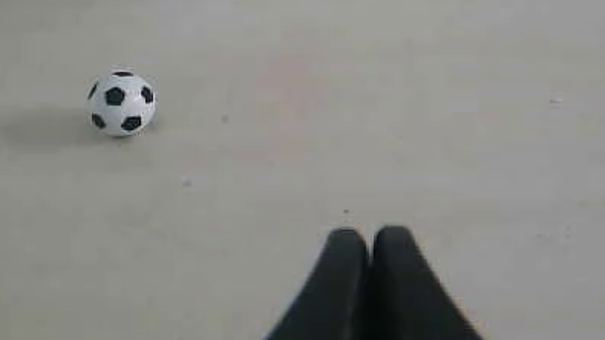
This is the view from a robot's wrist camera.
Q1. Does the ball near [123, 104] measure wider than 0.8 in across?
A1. Yes

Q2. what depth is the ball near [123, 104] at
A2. 0.403 m

